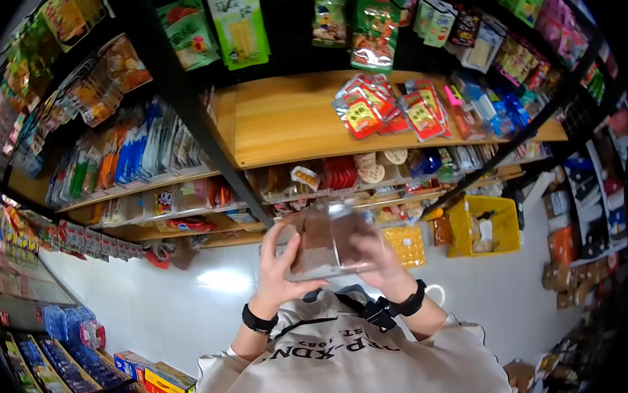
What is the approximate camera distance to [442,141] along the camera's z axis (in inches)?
19.94

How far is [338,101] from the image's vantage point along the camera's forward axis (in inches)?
20.82

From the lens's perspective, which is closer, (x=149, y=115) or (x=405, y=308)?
(x=405, y=308)

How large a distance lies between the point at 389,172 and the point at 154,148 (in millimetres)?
706

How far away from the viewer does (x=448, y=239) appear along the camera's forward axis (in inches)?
52.23

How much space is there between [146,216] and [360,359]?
779mm

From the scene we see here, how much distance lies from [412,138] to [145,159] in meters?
0.64

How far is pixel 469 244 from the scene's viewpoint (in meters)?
1.08

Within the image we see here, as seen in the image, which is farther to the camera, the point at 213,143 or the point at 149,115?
the point at 149,115

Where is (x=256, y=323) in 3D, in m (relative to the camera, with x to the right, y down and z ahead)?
(-0.089, 0.200, 0.303)

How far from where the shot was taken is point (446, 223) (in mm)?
1339

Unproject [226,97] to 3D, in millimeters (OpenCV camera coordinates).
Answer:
(-241, -279, 548)

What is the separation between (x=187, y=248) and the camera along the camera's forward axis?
1158 millimetres

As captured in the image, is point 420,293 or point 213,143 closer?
point 420,293

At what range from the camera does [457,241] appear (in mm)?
1235

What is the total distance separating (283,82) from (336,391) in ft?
2.18

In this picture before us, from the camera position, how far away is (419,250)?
1.27m

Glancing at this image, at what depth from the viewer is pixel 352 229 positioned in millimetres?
256

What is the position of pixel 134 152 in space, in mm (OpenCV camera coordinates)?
(-441, -109, 413)

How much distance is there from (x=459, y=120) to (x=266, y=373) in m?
0.71

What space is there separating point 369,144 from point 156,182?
1.732 feet
